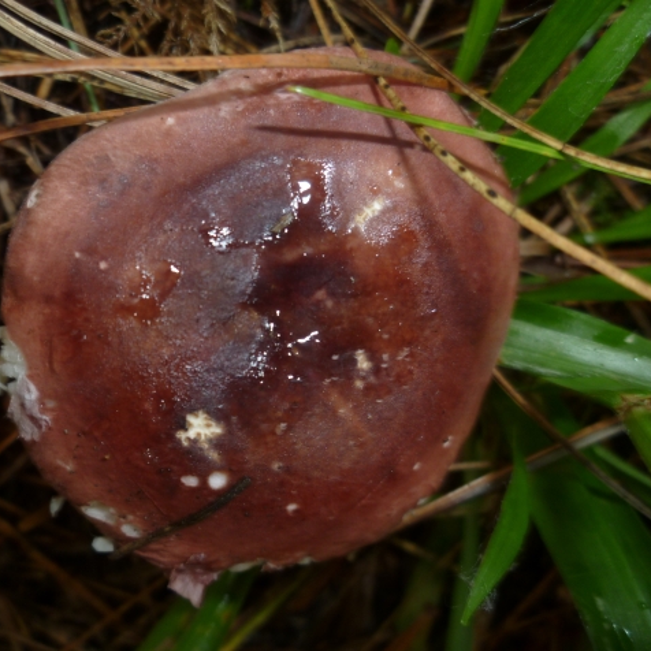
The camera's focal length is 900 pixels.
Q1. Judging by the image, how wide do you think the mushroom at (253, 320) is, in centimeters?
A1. 7.8 cm

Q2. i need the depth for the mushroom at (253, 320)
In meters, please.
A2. 0.128 m

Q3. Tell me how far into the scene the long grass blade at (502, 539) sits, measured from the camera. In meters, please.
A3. 0.143 m

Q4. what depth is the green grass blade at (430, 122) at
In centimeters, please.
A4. 12.7 cm

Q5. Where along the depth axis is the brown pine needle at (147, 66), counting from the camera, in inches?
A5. 5.3 in

